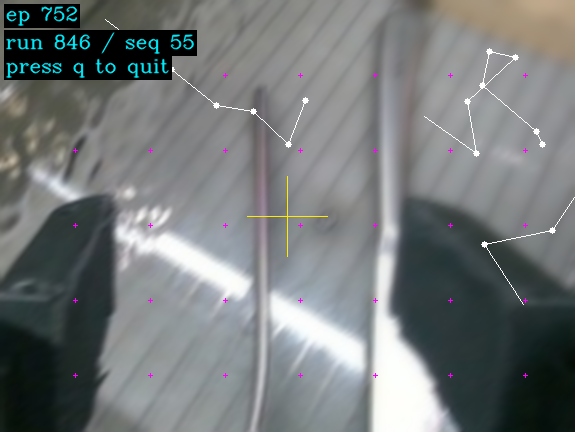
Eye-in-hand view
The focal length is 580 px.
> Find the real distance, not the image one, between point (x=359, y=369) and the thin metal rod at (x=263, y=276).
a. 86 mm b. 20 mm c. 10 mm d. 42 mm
d
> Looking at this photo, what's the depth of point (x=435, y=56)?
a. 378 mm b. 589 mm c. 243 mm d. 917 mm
c
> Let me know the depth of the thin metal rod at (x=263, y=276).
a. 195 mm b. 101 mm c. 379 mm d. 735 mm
a
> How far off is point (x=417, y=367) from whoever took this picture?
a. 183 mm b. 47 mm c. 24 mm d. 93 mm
a
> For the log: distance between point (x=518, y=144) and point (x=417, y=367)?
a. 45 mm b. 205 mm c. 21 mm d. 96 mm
d
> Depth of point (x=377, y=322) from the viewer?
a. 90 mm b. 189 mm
b
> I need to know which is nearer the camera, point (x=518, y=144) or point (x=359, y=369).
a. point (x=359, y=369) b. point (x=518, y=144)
a
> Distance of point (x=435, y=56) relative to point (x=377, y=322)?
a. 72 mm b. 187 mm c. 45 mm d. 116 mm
d
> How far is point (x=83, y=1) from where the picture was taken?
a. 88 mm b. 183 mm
b
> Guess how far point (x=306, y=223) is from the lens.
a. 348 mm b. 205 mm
b
